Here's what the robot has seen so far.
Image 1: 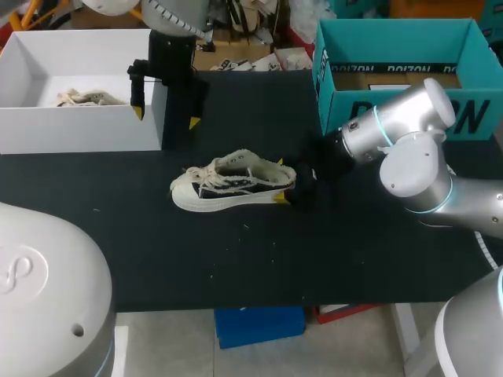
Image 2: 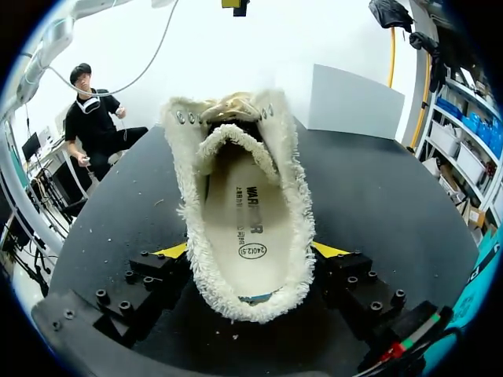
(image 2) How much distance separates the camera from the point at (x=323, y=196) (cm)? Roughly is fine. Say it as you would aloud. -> Seventeen centimetres
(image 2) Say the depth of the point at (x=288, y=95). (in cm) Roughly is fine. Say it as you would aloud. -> Forty-one centimetres
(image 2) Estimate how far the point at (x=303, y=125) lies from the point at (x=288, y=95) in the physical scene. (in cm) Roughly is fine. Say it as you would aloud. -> Fifteen centimetres
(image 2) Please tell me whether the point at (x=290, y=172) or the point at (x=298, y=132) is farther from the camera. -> The point at (x=298, y=132)
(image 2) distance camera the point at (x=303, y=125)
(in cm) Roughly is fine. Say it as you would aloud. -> Thirty-three centimetres
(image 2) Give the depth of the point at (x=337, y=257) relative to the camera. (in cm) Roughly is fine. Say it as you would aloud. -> Eight centimetres
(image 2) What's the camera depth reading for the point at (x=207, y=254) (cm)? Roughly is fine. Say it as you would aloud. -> Eight centimetres
